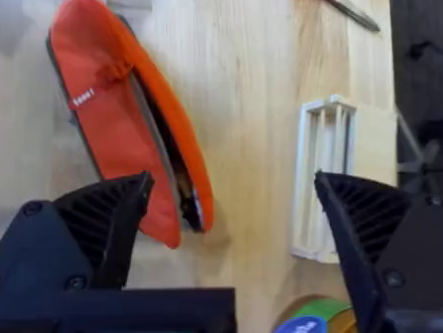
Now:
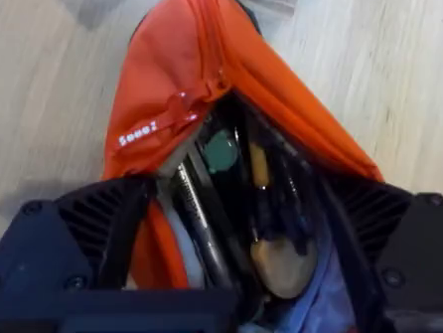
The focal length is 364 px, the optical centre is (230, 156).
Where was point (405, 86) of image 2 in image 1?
[245, 40]
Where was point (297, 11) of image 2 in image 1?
[154, 6]
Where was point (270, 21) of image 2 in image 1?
[137, 17]
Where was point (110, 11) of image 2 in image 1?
[19, 38]
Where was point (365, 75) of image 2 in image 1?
[214, 39]
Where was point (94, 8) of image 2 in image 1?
[7, 39]
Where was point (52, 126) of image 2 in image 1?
[5, 130]
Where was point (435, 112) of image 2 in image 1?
[270, 53]
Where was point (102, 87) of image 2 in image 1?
[32, 94]
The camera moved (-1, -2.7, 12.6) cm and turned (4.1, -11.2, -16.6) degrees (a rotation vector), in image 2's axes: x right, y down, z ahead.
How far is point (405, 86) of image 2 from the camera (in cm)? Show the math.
Match in image 1: (245, 40)
Lens distortion: small
Corrected for the turn = (245, 40) rotated by (-4.1, 11.2, 16.6) degrees = (346, 84)
Shift in x = 346 - 405 = -59 px
Pixels from centre = 346 - 230 = 116 px
Depth = (focal length * move right - pixels from centre * move ahead) / shift = (364 * (-1) - 116 * 12.6) / (-59) = (-364 - 1461.6) / (-59) = -1825.6 / (-59) = 30.9 cm
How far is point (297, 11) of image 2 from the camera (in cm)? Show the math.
Match in image 1: (154, 6)
Lens distortion: small
Corrected for the turn = (154, 6) rotated by (-4.1, 11.2, 16.6) degrees = (267, 32)
Shift in x = 267 - 297 = -30 px
Pixels from centre = 267 - 230 = 37 px
Depth = (focal length * move right - pixels from centre * move ahead) / shift = (364 * (-1) - 37 * 12.6) / (-30) = (-364 - 466.2) / (-30) = -830.2 / (-30) = 27.7 cm
